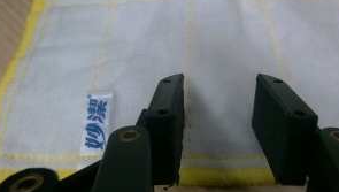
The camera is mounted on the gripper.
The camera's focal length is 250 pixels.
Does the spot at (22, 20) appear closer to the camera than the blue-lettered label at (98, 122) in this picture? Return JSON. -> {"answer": false}
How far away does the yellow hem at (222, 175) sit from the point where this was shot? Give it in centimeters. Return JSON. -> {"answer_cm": 10.4}
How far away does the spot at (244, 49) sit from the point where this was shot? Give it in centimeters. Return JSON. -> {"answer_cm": 12.2}
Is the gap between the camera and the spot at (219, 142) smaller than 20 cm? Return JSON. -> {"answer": true}
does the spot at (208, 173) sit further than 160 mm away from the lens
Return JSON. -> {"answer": false}
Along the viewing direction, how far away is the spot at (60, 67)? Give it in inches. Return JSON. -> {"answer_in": 5.4}
